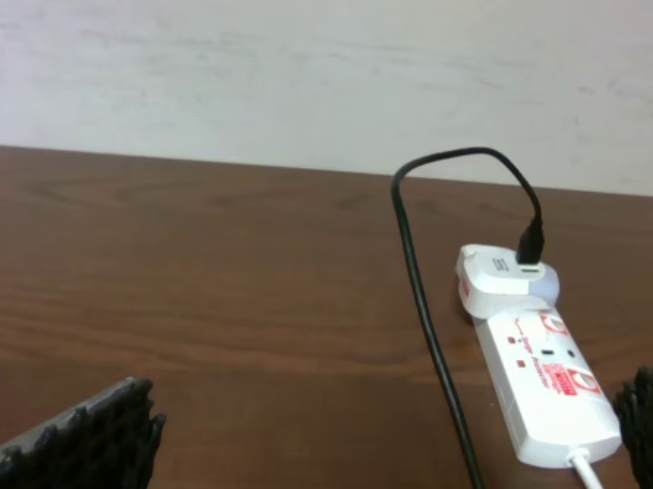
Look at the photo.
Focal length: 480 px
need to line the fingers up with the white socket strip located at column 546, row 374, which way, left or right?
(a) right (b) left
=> (a)
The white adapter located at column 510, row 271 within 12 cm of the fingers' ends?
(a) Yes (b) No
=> (b)
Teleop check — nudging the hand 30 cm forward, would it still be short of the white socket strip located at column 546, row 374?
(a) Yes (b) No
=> (b)
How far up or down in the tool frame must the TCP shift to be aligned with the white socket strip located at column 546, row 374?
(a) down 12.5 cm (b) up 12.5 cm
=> (a)
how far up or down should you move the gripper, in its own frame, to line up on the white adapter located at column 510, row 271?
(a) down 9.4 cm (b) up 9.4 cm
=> (a)
